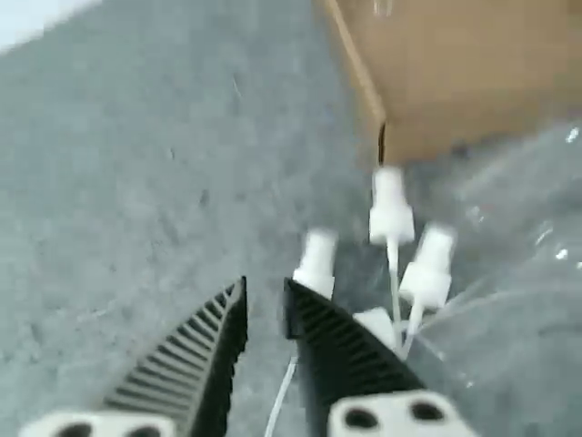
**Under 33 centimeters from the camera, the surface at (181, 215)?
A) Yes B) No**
A

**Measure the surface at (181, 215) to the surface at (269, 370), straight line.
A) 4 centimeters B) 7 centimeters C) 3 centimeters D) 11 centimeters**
D

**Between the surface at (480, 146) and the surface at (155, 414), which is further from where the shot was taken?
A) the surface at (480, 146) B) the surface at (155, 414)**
A

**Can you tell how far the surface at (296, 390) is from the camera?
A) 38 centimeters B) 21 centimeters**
B

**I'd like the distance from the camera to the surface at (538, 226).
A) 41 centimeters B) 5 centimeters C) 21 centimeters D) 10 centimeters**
C

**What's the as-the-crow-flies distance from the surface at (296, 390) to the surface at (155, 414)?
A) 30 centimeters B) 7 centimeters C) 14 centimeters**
C

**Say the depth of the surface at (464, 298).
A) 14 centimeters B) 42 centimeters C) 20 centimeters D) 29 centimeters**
C

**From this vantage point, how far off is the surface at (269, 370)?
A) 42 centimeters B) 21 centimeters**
B

